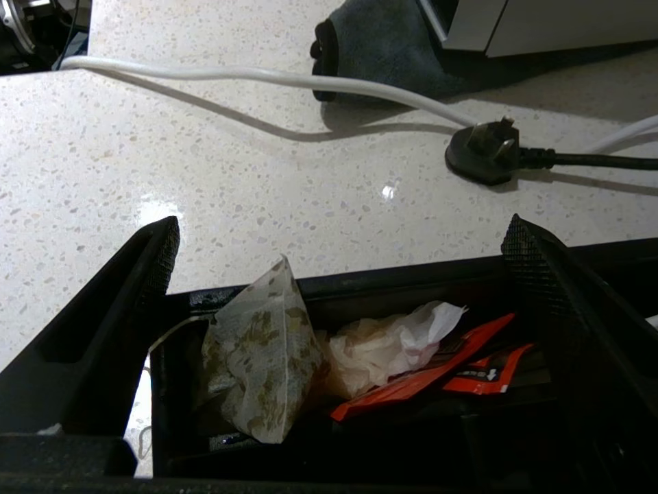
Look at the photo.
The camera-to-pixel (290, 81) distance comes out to 24 cm.
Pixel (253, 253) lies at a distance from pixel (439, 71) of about 17 cm.
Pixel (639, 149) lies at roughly 29 cm from the camera.
